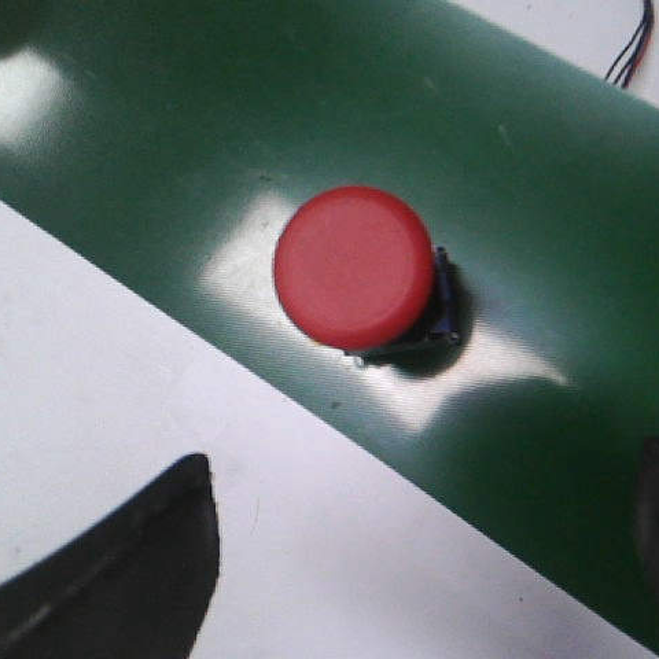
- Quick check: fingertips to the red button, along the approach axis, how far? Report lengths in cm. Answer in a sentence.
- The fingertips would draw level with the red button after a forward move of 4.4 centimetres.
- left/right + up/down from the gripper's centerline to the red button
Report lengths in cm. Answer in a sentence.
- For a straight-on approach to the red button, shift the end effector 1.6 centimetres left and 3.2 centimetres up.
